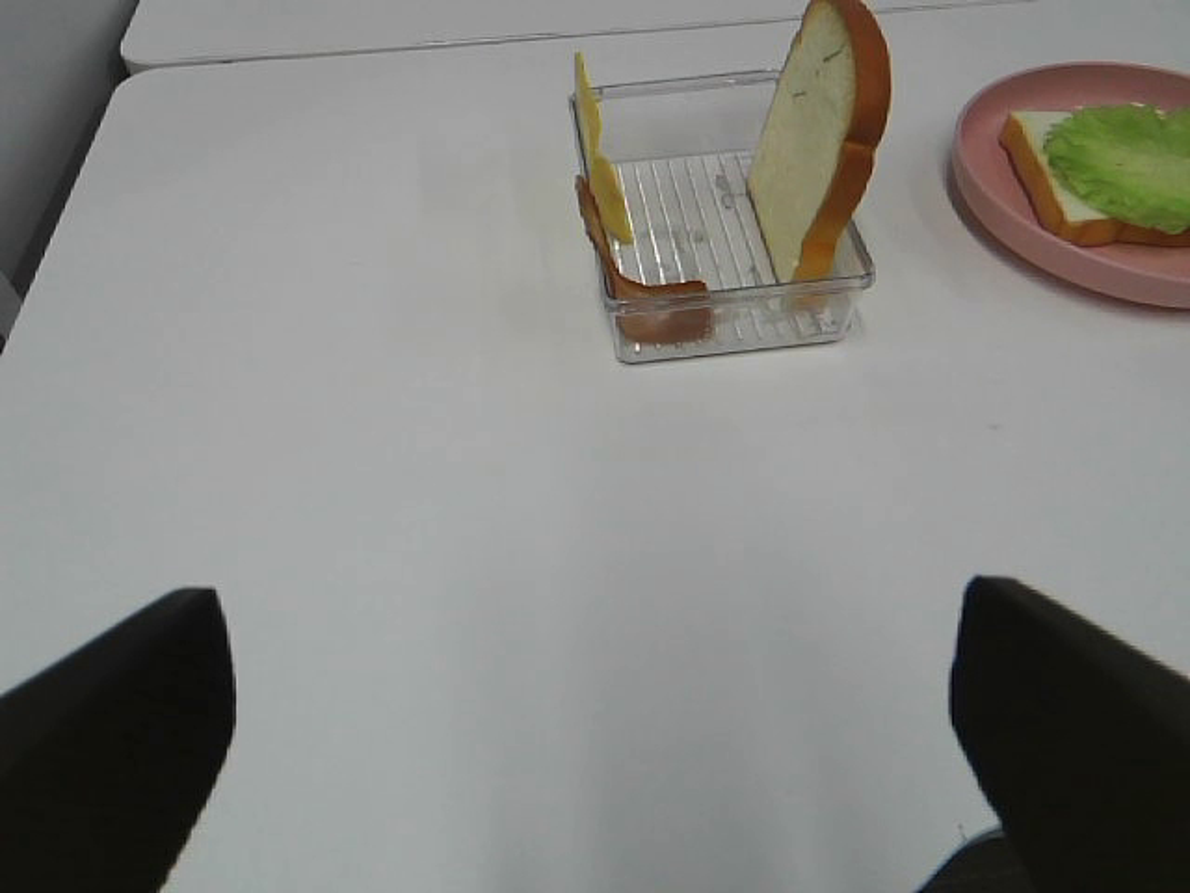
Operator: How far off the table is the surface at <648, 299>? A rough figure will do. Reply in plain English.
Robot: Relative to the table, the height of the surface at <648, 299> is 4 centimeters.
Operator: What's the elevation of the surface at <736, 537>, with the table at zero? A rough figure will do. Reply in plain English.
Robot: The surface at <736, 537> is 0 centimeters above the table.
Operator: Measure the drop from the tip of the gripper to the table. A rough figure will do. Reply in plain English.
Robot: The fingertips are 24 centimeters off the table.
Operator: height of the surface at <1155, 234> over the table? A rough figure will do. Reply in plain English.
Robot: The surface at <1155, 234> is 2 centimeters above the table.
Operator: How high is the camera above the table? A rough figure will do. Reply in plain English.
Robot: The camera is 35 centimeters above the table.
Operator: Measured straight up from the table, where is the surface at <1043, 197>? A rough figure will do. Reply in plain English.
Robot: Measured up from the table, the surface at <1043, 197> is at 2 centimeters.
